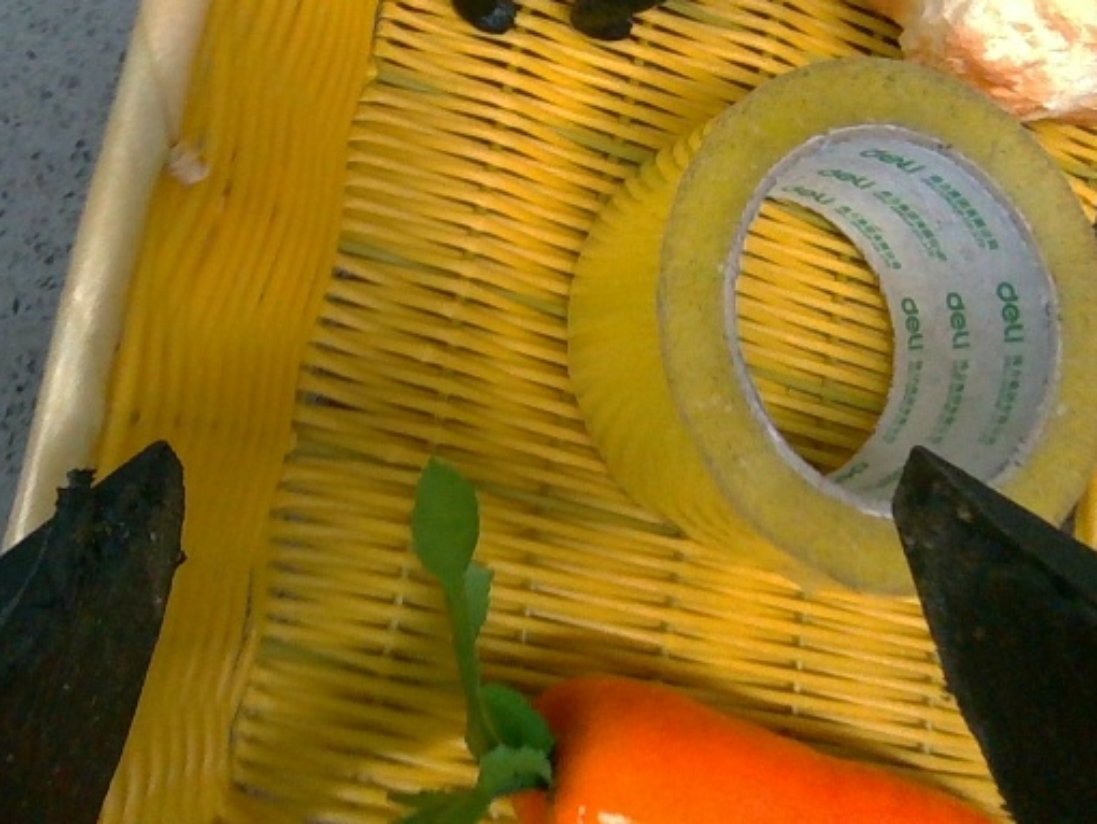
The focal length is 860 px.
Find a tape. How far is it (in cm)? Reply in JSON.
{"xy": [973, 233], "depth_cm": 19.7}
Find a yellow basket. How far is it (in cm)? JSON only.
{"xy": [351, 190], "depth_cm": 20.3}
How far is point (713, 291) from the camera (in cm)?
16.5
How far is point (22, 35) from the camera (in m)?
0.20
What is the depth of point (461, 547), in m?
0.18
